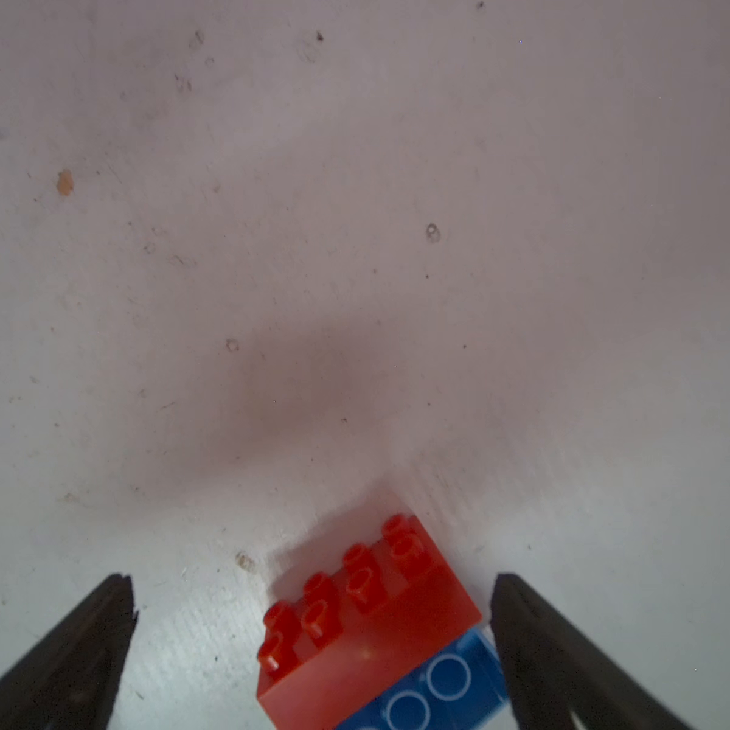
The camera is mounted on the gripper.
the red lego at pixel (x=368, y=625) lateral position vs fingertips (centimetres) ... right: 1.8
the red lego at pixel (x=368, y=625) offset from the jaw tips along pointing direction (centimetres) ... 0.9
